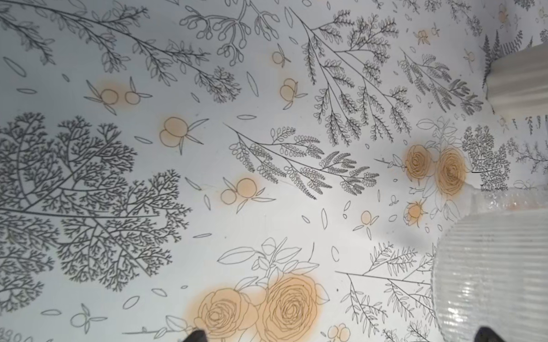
Point [371, 194] lies at roughly 0.217 metres from the camera.
Relative to the camera, point [21, 176] sits at a depth of 0.155 metres.
The segment joining point [266, 181] and point [21, 176] has a length of 0.107 metres.
The z-distance from the camera to point [88, 170] is 0.162 metres.
The z-distance from the camera to point [266, 181] is 0.190 metres.
In this image, the depth of point [197, 299] is roughly 0.178 metres.
From where the picture was taken, point [443, 13] is about 0.240 metres away.
